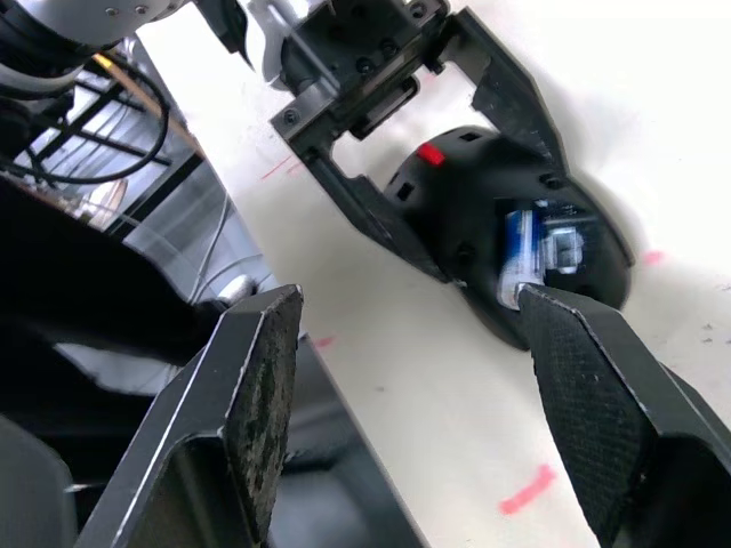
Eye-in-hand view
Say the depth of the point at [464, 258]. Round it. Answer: 16 centimetres
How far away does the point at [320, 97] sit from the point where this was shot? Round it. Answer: 17 centimetres
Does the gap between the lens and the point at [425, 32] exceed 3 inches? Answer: yes
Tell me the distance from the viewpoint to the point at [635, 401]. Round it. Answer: 6 centimetres
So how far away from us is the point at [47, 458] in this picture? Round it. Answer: 20 centimetres
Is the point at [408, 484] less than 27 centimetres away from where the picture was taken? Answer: yes
